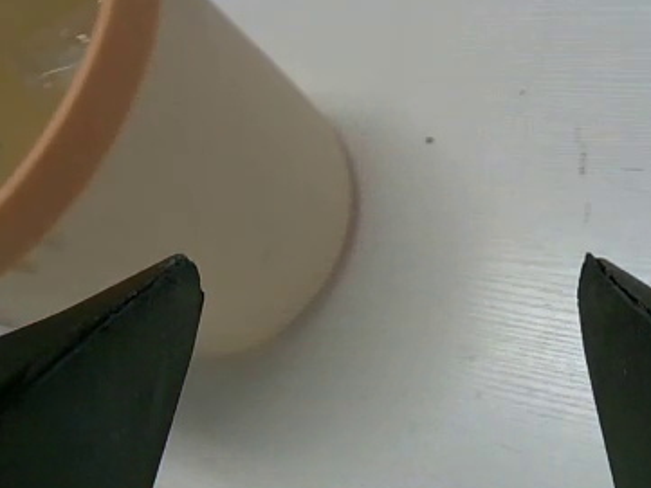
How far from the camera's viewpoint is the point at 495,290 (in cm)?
43.6

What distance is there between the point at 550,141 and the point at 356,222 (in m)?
0.148

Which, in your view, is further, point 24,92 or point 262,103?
point 24,92

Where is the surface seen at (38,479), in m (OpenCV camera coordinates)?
(-0.035, 0.029, 0.094)

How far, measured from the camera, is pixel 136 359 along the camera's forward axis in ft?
0.399

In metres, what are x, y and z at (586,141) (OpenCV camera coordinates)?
(0.168, -0.066, 0.433)

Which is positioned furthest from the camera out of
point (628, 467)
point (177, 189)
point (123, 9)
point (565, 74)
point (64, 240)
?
point (565, 74)

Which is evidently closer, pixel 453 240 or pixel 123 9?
pixel 123 9

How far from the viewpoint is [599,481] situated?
1.223ft

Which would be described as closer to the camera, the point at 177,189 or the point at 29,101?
the point at 177,189

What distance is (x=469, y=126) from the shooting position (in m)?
0.481

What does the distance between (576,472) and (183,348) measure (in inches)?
12.02

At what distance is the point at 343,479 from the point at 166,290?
0.349 m

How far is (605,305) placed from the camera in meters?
0.124

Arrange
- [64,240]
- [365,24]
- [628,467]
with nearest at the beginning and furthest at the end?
[628,467], [64,240], [365,24]

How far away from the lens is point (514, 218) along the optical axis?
444 mm

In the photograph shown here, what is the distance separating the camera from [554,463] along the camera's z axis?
0.388 metres

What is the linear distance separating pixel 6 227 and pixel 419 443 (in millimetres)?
261

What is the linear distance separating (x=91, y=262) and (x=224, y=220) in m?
0.074

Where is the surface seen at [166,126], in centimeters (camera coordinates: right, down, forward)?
(-7.2, -5.4, 33.2)

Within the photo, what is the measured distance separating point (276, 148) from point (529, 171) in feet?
0.540

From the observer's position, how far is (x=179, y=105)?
1.103 ft

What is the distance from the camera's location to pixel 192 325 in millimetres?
148
